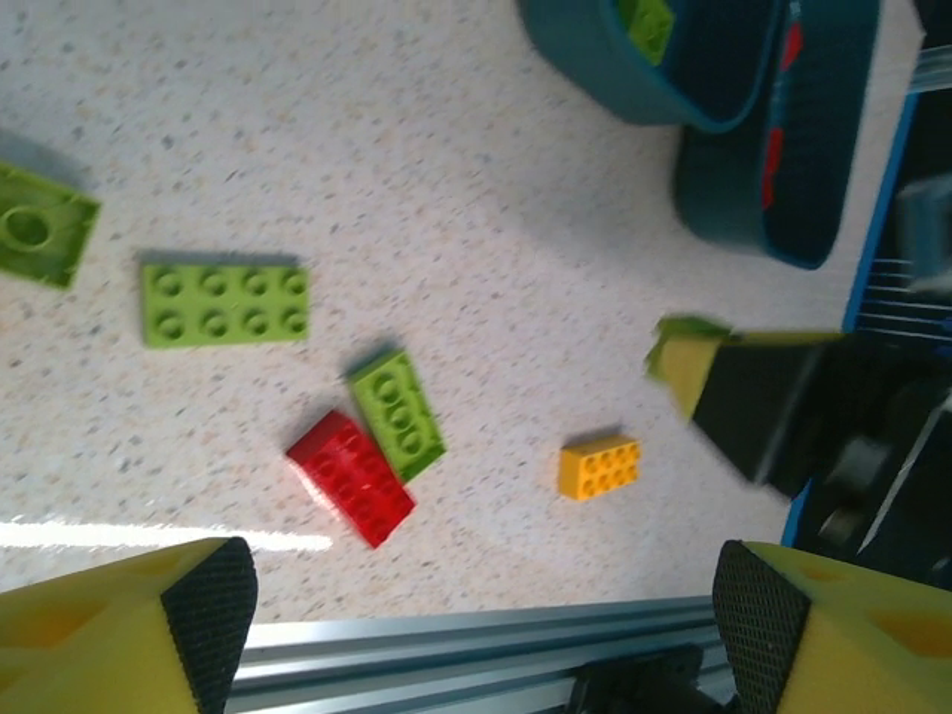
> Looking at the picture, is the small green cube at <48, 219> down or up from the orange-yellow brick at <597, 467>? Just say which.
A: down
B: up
B: up
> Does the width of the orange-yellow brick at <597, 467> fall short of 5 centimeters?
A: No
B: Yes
B: Yes
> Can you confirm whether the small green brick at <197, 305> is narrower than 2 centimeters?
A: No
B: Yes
A: No
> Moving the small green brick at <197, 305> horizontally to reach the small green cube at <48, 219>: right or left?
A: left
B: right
A: left
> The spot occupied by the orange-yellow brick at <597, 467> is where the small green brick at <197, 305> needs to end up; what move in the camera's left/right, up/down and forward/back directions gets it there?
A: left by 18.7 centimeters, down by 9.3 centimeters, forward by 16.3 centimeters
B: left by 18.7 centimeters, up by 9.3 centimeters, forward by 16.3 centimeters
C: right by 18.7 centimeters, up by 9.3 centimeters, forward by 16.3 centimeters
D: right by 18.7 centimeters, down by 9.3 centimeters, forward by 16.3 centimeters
D: right by 18.7 centimeters, down by 9.3 centimeters, forward by 16.3 centimeters
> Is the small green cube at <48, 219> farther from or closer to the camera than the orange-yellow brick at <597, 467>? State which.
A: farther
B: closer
B: closer
